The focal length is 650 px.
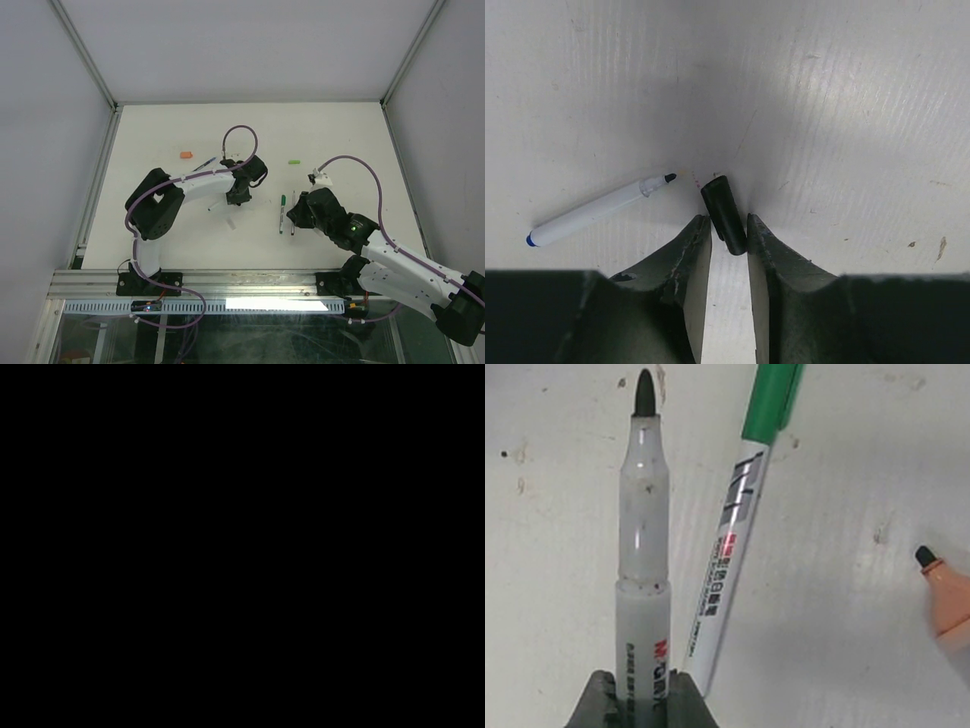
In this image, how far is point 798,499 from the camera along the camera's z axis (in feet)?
0.75

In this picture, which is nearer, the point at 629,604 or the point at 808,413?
the point at 629,604

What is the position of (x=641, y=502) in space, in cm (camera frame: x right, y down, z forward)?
(-1.5, -0.7, 11.2)

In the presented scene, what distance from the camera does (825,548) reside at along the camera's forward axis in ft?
0.74

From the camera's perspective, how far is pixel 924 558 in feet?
0.69

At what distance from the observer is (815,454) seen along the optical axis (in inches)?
8.98

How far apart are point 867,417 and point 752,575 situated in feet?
0.21

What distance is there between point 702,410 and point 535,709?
0.457ft

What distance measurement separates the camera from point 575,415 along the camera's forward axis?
257 mm

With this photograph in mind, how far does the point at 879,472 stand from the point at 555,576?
13.1 centimetres

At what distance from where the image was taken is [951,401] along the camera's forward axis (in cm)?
21.6

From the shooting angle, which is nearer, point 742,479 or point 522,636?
point 742,479

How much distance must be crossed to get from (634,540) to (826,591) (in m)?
0.12

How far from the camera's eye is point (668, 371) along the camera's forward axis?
24.6cm

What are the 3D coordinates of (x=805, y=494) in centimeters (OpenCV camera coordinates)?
(2.6, -1.7, 22.9)

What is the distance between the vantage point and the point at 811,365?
0.23m

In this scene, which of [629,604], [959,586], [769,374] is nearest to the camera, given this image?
[629,604]

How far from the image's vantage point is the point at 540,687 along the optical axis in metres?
0.26

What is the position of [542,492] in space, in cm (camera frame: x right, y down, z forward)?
(-7.6, -2.2, 26.2)

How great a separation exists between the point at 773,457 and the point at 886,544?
49 mm

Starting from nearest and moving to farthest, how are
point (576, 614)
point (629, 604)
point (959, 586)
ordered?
point (629, 604)
point (959, 586)
point (576, 614)
